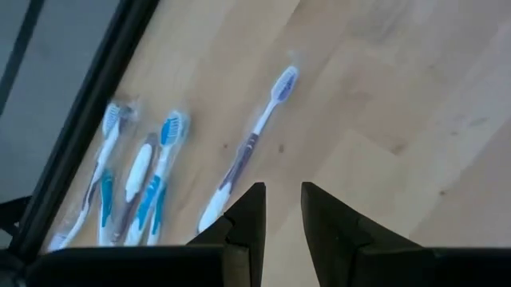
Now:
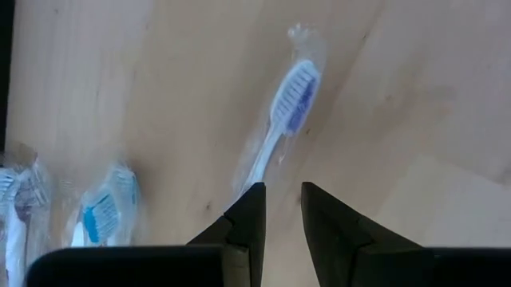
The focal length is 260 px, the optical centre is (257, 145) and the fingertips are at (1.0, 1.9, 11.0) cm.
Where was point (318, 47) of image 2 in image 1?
[300, 60]
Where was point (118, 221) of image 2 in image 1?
[175, 141]
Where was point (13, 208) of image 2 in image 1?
[117, 122]
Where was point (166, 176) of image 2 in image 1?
[206, 122]
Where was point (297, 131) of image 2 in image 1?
[283, 100]
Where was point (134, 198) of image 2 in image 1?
[183, 133]
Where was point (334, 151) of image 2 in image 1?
[303, 117]
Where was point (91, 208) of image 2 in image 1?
[168, 123]
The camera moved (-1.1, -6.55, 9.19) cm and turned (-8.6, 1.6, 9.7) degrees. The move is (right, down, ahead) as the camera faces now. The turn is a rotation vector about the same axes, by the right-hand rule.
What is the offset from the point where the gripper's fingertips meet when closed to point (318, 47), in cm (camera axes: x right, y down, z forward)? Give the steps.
Same point in image 1: (300, 60)
Lens distortion: small
With the camera's turn undone = (300, 60) rotated by (8.6, -1.6, -9.7) degrees = (276, 9)
Disparity in x = 276 - 318 = -42 px
Pixels from centre = 276 - 257 = 19 px
Depth = (focal length * move right - pixels from centre * move ahead) / disparity = (260 * (-1.1) - 19 * 9.19) / (-42) = (-286 - 174.61) / (-42) = -460.61 / (-42) = 11.0 cm
Right of the camera = (x - centre x) * depth / focal length = (318 - 257) * 11.0 / 260 = 2.6 cm
Down from the camera = (y - centre y) * depth / focal length = (47 - 145) * 11.0 / 260 = -4.1 cm
Offset = (right, down, depth) - fingertips = (2.6, -4.1, 11.0) - (1.0, 1.9, 11.0) = (1.6, -6.0, 0.0) cm
If I closed now, would that point be between the fingertips? no
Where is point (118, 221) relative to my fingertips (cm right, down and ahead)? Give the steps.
Same point in image 1: (175, 141)
Lens distortion: small
With the camera's turn undone = (175, 141) rotated by (8.6, -1.6, -9.7) degrees = (163, 116)
Disparity in y = 116 - 221 = -105 px
Pixels from centre = 116 - 145 = -29 px
Depth = (focal length * move down - pixels from centre * move ahead) / disparity = (260 * (-6.55) - (-29) * 9.19) / (-105) = (-1703 - (-266.51)) / (-105) = -1436.49 / (-105) = 13.7 cm
Right of the camera = (x - centre x) * depth / focal length = (118 - 257) * 13.7 / 260 = -7.3 cm
Down from the camera = (y - centre y) * depth / focal length = (221 - 145) * 13.7 / 260 = 4.0 cm
Offset = (right, down, depth) - fingertips = (-7.3, 4.0, 13.7) - (1.0, 1.9, 11.0) = (-8.3, 2.1, 2.7) cm
If I closed now, would that point be between the fingertips? no
